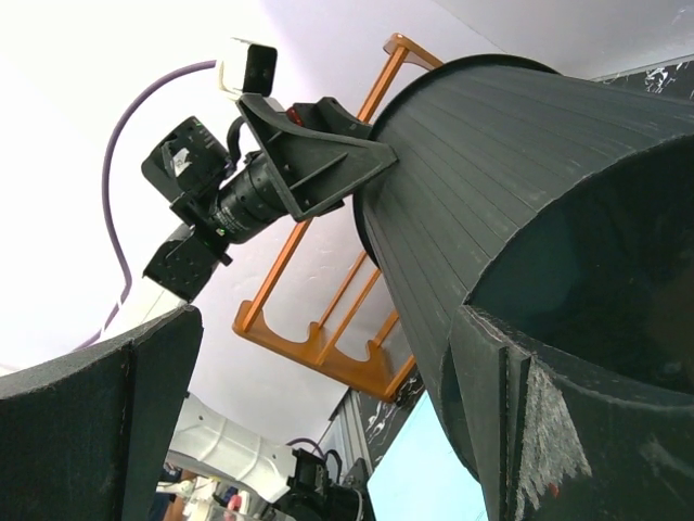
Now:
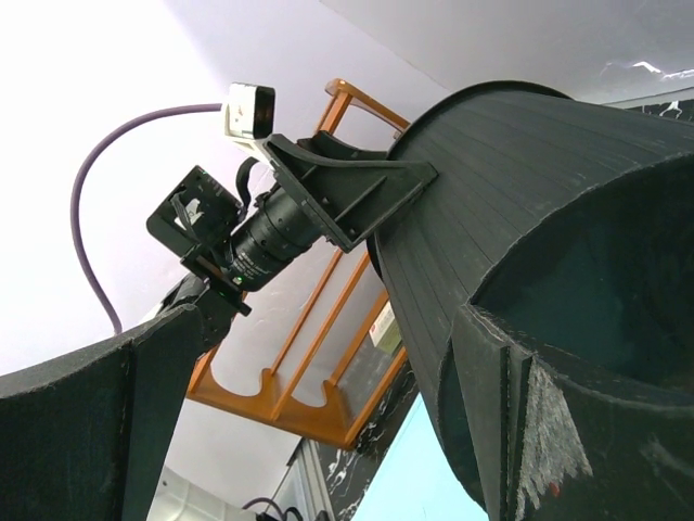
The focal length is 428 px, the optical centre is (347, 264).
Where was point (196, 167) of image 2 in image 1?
moved
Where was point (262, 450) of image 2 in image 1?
[307, 403]
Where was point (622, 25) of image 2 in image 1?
out of view
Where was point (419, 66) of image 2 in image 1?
[479, 30]
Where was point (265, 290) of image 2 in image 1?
[316, 248]
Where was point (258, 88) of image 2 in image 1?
moved
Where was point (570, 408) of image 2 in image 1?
on the gripper
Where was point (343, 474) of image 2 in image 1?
[381, 425]
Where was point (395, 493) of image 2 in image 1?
[428, 426]
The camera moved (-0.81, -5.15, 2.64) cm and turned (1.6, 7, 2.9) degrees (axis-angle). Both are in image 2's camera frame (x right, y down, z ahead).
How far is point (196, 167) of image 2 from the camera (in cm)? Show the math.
Same point in image 1: it moved, so can't triangulate
Estimated depth ≈ 35.6 cm
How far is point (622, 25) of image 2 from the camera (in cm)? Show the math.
Same point in image 1: out of view, so can't triangulate
Estimated depth ≈ 43.8 cm
